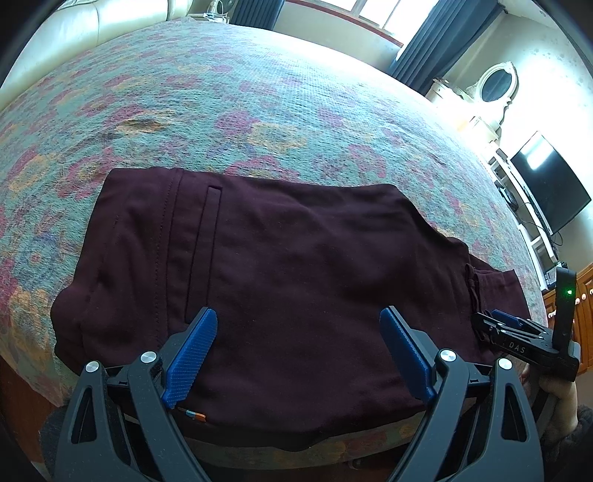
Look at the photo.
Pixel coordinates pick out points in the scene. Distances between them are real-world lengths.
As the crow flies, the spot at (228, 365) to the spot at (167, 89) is 36.7 cm.
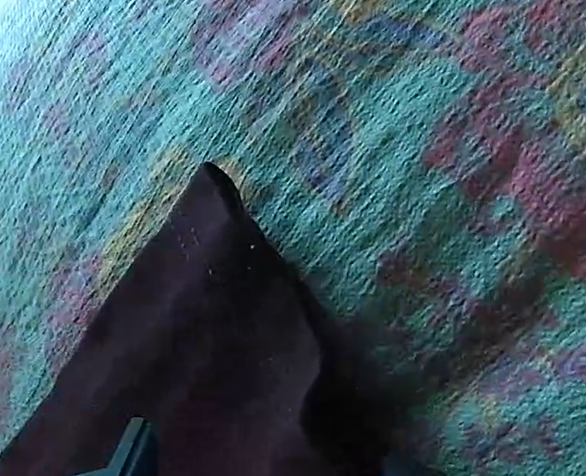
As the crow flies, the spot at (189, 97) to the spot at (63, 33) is 18.4 cm.
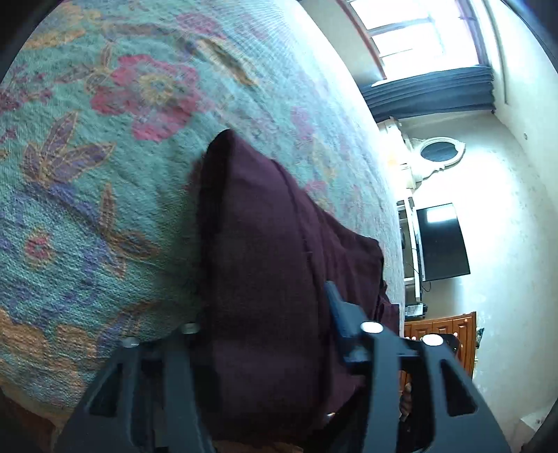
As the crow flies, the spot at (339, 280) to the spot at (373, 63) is 305.7 cm.
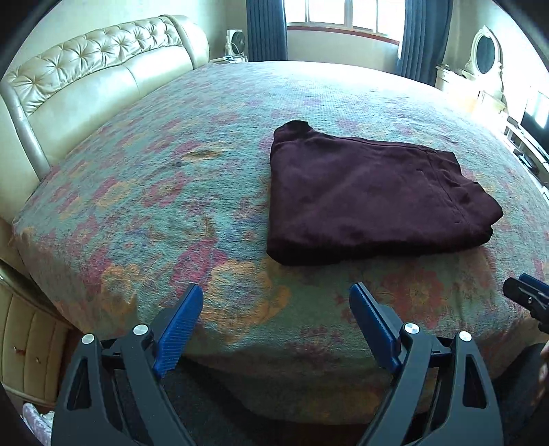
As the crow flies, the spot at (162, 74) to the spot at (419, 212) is 137.7 cm.
